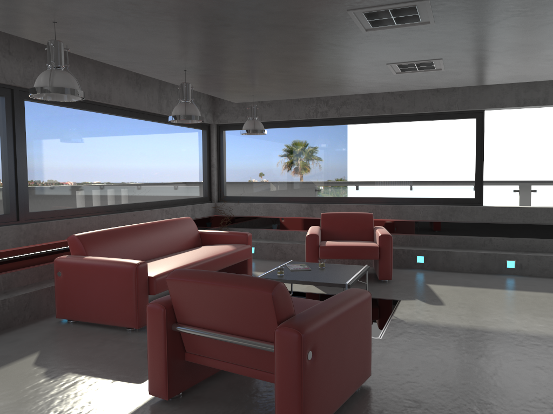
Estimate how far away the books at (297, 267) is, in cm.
544.7
